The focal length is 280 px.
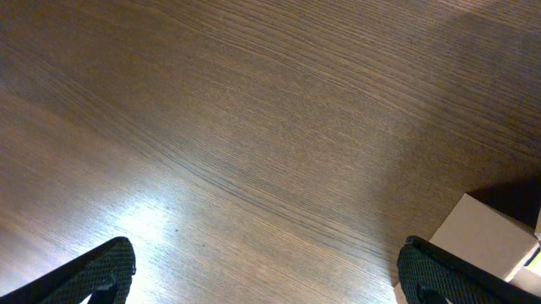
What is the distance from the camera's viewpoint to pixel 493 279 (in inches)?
2.48

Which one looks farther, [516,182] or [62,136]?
[62,136]

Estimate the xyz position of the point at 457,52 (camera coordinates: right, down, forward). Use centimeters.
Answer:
(17.8, -9.6, 26.1)

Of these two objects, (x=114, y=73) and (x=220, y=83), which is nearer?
(x=220, y=83)

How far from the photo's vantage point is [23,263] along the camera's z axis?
444 millimetres

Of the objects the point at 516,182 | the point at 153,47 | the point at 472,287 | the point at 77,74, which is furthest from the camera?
the point at 77,74

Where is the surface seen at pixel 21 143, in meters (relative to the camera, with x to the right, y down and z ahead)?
(-0.372, -0.014, 0.403)

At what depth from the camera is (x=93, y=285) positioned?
0.240ft

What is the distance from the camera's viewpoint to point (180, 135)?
0.34m

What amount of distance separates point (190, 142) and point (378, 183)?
225 millimetres

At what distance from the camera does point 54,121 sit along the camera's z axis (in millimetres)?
383

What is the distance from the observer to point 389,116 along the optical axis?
0.28 metres

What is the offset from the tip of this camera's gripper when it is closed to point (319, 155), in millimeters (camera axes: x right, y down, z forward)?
(54, -30, 211)

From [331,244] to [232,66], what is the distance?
9.25 inches

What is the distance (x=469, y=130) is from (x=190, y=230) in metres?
0.34

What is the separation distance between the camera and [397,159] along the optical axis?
288 mm

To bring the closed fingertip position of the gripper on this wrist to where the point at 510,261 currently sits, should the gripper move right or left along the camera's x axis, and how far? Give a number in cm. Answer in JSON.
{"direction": "right", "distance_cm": 16.6}

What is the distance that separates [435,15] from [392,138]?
0.12 m

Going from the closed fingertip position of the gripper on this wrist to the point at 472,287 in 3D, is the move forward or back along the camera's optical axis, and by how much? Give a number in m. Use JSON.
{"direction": "back", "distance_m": 0.033}

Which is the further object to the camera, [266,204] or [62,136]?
[62,136]

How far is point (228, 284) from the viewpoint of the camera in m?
0.36

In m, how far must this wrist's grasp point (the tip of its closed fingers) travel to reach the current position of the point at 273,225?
0.24

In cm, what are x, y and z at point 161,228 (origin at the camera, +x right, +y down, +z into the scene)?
(-14.9, 10.2, 37.0)

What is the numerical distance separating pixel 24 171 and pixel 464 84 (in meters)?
0.59

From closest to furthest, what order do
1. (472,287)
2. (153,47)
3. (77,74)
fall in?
1. (472,287)
2. (153,47)
3. (77,74)

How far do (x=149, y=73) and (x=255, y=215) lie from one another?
22.0 centimetres

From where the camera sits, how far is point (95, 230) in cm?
39.7
